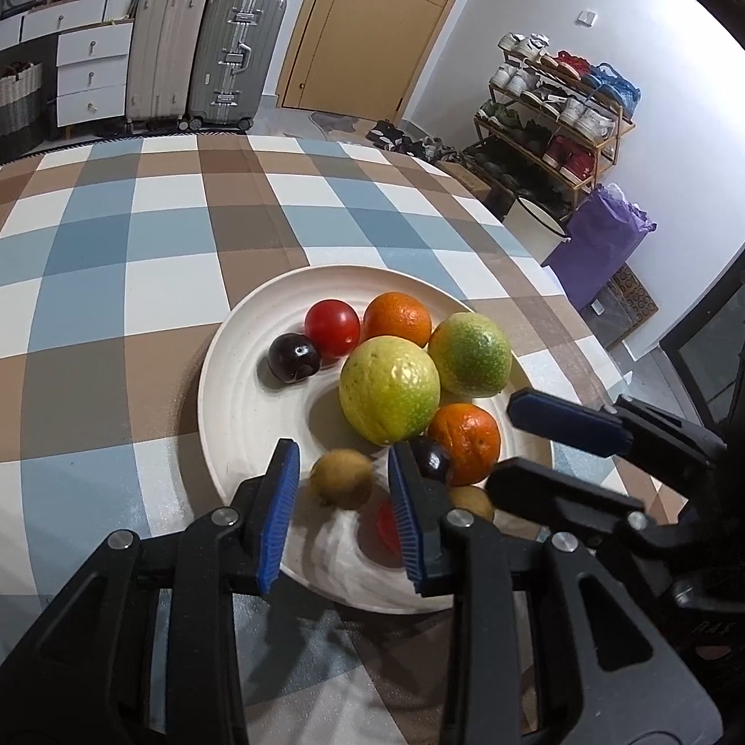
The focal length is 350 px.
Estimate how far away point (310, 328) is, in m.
0.195
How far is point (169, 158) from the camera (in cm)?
31.1
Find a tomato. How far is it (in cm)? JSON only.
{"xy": [332, 328], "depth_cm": 19.2}
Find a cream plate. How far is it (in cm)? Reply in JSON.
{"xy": [239, 401], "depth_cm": 17.4}
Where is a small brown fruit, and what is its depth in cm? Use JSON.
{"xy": [342, 478], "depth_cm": 13.9}
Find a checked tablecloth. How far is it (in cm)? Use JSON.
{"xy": [69, 286], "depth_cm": 18.6}
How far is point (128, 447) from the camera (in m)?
0.149
